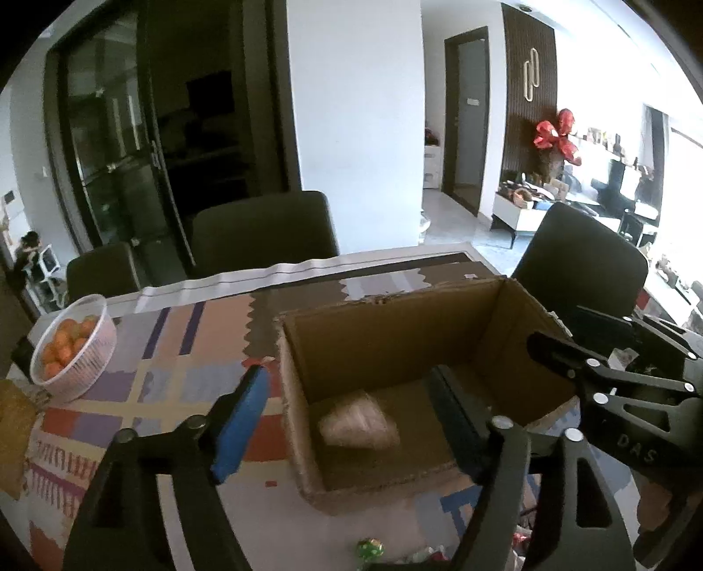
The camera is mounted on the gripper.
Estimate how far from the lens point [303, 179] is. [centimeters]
116.2
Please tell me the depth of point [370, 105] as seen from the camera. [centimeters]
98.0
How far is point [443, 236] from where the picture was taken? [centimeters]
222.6
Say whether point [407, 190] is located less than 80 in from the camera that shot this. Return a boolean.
true
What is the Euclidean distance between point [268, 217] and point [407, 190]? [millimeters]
888
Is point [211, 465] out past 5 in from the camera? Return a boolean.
false
